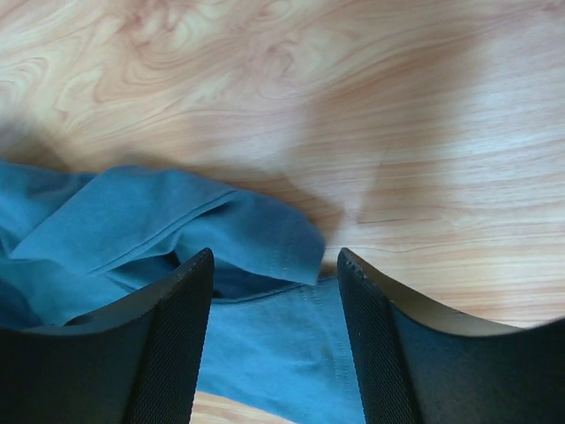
**Question:** So how far is the surface at 216,167 from the surface at 53,150, in metres?
**Answer:** About 0.113 m.

**Question:** please estimate depth for the surface at 216,167
Use metres.
**Answer:** About 0.172 m.

**Question:** Next: depth of the surface at 53,150 minus depth of the surface at 380,207. Use metres.
**Answer:** About 0.055 m.

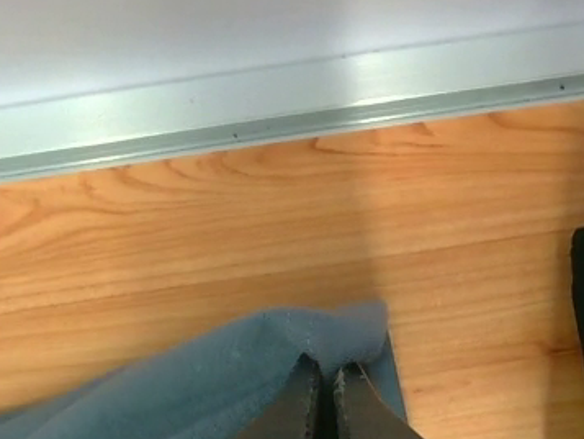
**Question:** So how far is the surface at 71,325 from the surface at 565,349, in metres?
**Answer:** About 0.179 m.

**Question:** please estimate depth for the surface at 300,192
Use metres.
**Answer:** About 0.237 m.

